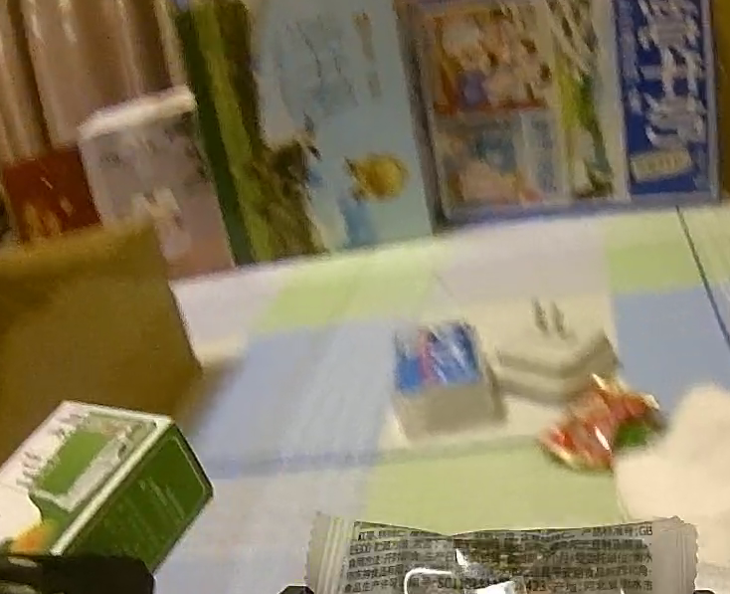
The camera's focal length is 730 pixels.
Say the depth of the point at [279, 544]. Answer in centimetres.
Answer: 37.7 centimetres from the camera.
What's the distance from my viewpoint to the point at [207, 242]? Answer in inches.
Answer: It's about 29.9 inches away.
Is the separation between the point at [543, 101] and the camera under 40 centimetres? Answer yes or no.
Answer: No
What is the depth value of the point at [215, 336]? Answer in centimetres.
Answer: It's 63.5 centimetres away.
